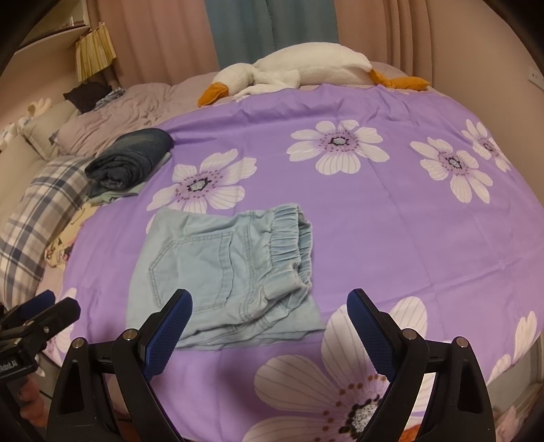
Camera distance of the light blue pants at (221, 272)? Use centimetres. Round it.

The camera is 24cm from the light blue pants at (221, 272).

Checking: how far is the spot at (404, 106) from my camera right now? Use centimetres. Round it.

About 46cm.

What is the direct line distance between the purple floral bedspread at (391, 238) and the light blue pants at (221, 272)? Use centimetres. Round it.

23cm

